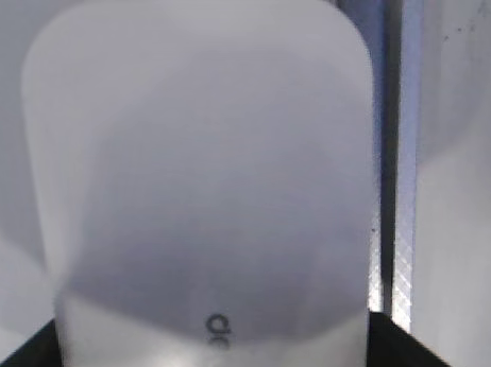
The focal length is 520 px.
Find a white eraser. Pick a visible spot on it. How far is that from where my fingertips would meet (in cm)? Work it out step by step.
Where the fingertips would meet: pixel (217, 344), depth ~ 12.1 cm
White eraser: pixel (199, 212), depth ~ 9.3 cm
Ahead = object depth - fingertip depth = 9.3 - 12.1 = -2.8 cm
Right of the fingertips ~ -0.3 cm
Down from the fingertips ~ -2.9 cm
Straight-line distance = sqrt(ahead**2 + right**2 + down**2) = sqrt((-2.8)**2 + (-0.3)**2 + (-2.9)**2) = 4.0 cm
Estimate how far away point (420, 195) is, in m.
0.143
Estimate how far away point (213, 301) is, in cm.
9.7
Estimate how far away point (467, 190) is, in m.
0.143
